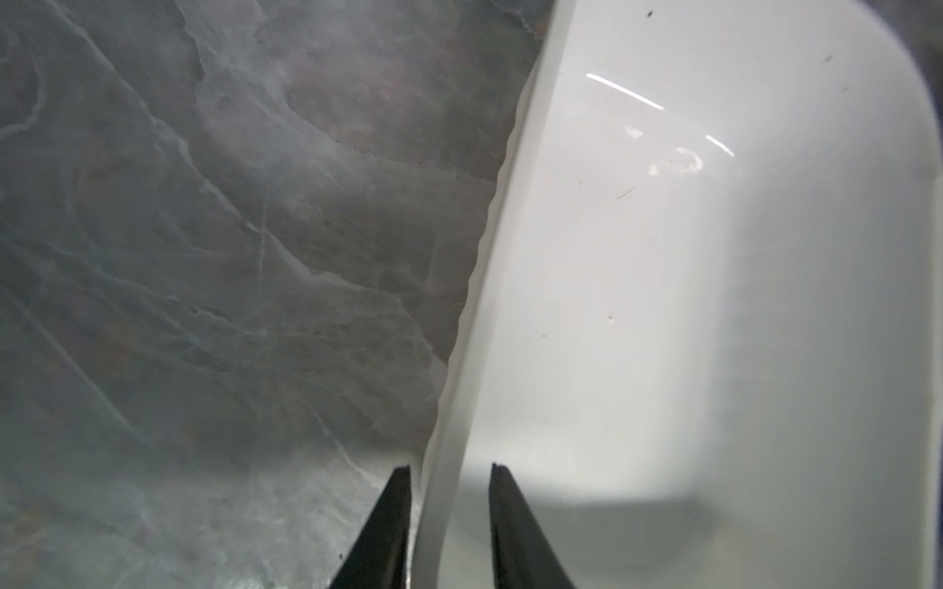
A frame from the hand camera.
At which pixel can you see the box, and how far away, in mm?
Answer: (x=664, y=306), 159 millimeters
